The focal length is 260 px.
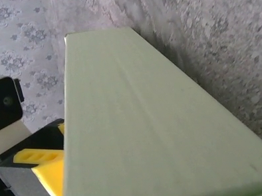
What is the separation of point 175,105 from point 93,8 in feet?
0.635

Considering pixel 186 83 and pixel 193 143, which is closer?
pixel 193 143

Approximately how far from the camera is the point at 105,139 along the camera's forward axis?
0.068 metres

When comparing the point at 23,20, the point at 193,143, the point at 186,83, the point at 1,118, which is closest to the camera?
the point at 193,143

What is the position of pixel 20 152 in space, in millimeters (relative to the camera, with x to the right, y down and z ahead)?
(-88, 44, 218)

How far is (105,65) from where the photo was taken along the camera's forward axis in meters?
0.112

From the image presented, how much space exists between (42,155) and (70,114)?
0.445ft

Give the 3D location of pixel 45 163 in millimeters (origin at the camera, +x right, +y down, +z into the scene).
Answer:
(-58, 46, 185)

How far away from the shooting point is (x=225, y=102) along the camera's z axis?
0.331ft

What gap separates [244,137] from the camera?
0.202 feet

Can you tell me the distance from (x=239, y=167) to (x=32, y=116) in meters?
0.685

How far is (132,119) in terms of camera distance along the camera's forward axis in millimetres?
75

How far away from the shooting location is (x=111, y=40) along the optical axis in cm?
14.5

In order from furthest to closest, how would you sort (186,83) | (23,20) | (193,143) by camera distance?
(23,20)
(186,83)
(193,143)

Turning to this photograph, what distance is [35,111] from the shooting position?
0.683 meters

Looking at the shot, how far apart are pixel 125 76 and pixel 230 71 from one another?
40mm

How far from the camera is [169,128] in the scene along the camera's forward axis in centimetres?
6.8

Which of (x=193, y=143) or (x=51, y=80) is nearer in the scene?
(x=193, y=143)

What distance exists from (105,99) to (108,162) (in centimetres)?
3.1

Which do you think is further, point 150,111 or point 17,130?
point 17,130

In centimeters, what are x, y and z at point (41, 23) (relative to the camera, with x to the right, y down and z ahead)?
(-21.6, -18.1, 68.0)

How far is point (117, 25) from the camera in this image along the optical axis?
19.9 centimetres

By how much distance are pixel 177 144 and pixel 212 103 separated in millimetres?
23
